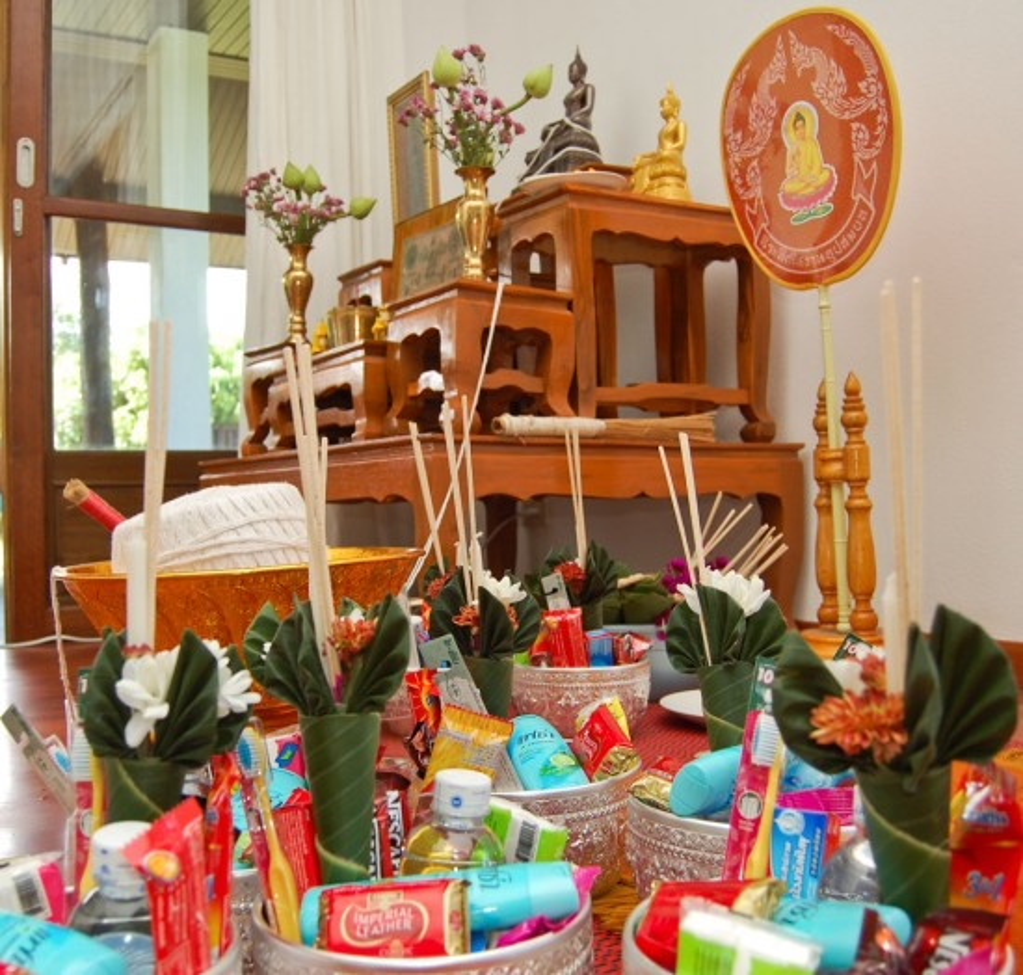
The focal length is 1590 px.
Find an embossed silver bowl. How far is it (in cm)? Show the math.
Pixel: (480, 962)
Edge pixels: (253, 959), (592, 951)
Size in pixels = √((592 - 253)² + (959 - 951)²) = 339 px
Physical size ≈ 18.0 cm
Depth = focal length × physical size / size in pixels = 1590 × 18.0 / 339 = 84.4 cm
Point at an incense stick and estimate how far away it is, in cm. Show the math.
Pixel: (897, 490)
Edge pixels: (890, 281), (901, 691)
Size in pixels = √((901 - 890)² + (691 - 281)²) = 410 px
Physical size ≈ 21.2 cm
Depth = focal length × physical size / size in pixels = 1590 × 21.2 / 410 = 82.2 cm
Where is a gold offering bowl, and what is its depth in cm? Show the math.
Pixel: (233, 592)
Edge pixels: (80, 603), (408, 574)
Size in pixels = √((408 - 80)² + (603 - 574)²) = 329 px
Physical size ≈ 30.3 cm
Depth = focal length × physical size / size in pixels = 1590 × 30.3 / 329 = 146.4 cm
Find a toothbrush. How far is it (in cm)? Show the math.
Pixel: (266, 834)
Edge pixels: (246, 726), (289, 940)
Size in pixels = √((289 - 246)² + (940 - 726)²) = 218 px
Physical size ≈ 12.6 cm
Depth = focal length × physical size / size in pixels = 1590 × 12.6 / 218 = 91.9 cm
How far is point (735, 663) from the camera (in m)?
1.19
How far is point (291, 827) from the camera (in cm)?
94.9
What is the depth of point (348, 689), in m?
0.96
